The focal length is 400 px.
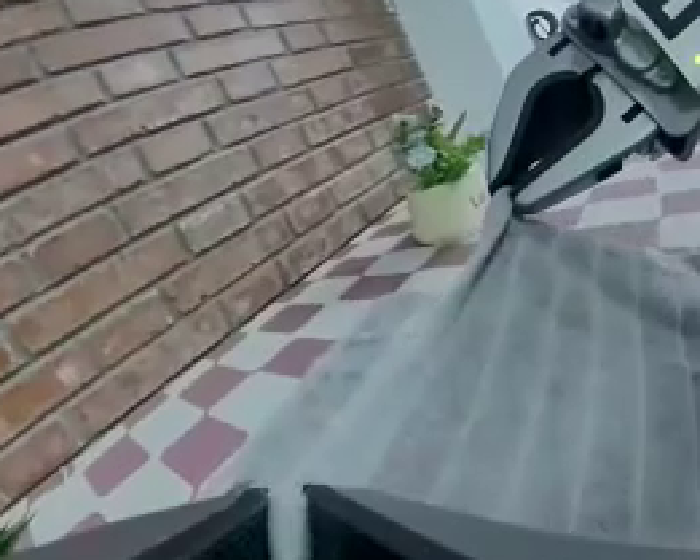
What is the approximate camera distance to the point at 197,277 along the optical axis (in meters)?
0.520

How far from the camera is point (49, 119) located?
1.254 feet

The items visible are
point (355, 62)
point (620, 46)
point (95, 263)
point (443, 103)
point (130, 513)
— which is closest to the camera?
point (620, 46)

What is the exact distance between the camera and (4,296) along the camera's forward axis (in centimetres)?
33.8

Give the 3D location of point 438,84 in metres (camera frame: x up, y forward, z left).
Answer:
(0.525, 1.039, -0.249)

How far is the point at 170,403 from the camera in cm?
42.6

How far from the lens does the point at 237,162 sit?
0.584m

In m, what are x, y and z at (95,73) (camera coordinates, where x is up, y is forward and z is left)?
(0.274, 0.426, 0.321)

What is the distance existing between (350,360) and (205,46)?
1.744 ft

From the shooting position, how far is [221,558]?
72mm

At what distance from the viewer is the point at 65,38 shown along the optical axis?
39.5cm

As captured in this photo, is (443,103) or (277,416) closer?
(277,416)

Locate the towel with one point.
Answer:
[674,381]

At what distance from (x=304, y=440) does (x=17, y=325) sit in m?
0.341

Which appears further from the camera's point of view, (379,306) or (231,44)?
(231,44)

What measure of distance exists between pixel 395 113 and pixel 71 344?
2.699 feet

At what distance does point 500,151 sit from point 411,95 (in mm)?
822

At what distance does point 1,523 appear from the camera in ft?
0.947
